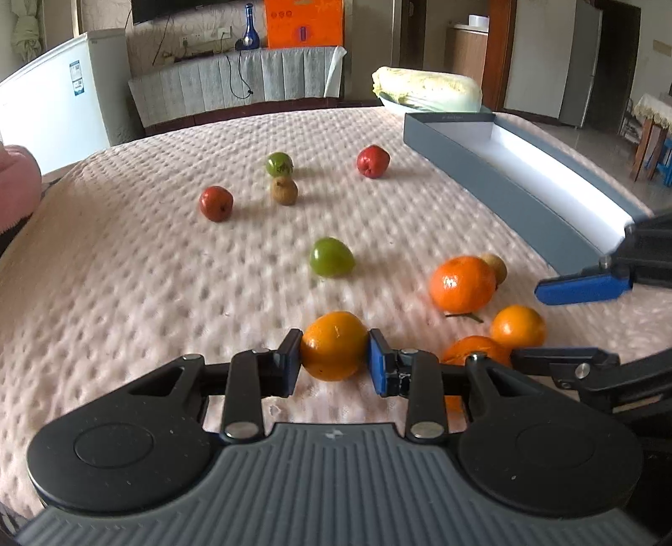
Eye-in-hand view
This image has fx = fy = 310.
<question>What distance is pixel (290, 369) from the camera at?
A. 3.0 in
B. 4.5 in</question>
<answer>B.</answer>
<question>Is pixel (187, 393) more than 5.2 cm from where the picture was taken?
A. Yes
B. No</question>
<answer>A.</answer>
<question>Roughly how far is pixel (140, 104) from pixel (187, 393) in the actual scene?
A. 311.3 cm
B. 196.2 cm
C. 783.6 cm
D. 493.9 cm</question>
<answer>B.</answer>
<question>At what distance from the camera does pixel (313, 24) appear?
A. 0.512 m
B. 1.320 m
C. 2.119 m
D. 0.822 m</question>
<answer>B.</answer>
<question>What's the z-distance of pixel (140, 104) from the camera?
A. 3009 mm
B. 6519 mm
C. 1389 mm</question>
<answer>C.</answer>
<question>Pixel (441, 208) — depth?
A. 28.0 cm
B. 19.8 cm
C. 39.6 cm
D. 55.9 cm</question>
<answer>A.</answer>
